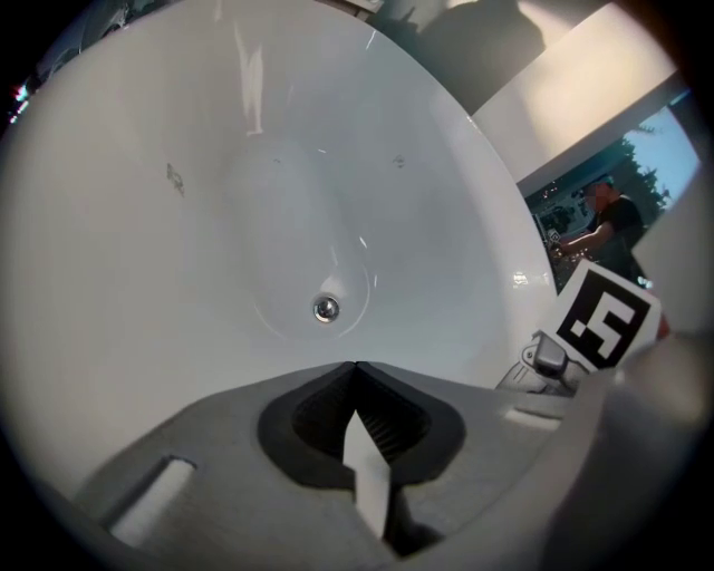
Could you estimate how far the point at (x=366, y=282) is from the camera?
about 47.1 centimeters
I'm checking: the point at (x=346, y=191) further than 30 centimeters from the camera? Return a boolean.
true
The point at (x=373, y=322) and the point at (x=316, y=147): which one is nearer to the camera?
the point at (x=373, y=322)
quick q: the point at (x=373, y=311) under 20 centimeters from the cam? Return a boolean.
false
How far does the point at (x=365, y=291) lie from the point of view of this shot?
about 46.7 centimeters
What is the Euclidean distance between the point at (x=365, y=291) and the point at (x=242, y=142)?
about 69.6 centimeters
